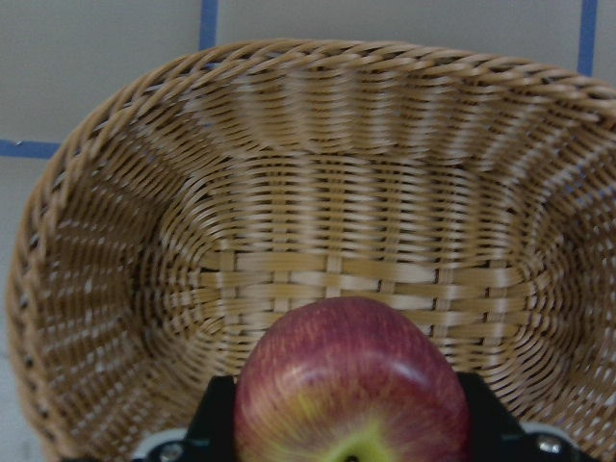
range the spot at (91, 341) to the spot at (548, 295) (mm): 261
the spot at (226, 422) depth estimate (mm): 122
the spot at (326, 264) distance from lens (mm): 262
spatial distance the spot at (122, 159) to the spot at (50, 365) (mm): 101
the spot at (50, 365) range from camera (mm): 203
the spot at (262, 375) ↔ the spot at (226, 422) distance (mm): 17
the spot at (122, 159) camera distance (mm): 217
